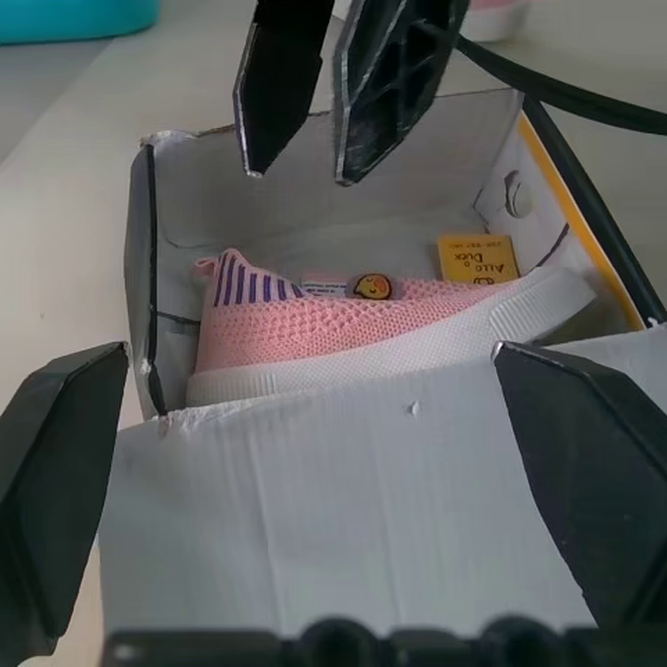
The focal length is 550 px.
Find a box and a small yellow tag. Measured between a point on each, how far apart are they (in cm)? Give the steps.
Box: pixel (485, 163), depth ≈ 25.3 cm
Small yellow tag: pixel (473, 257), depth ≈ 24.2 cm
Difference across the image ≈ 4.7 cm
Depth difference = 25.3 − 24.2 = 1.1 cm
Total distance = √(difference across the image² + depth difference²) = √(4.7² + 1.1²) = 4.8 cm
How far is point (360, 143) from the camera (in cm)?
12.4
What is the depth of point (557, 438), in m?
0.083
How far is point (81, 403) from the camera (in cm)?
7.9
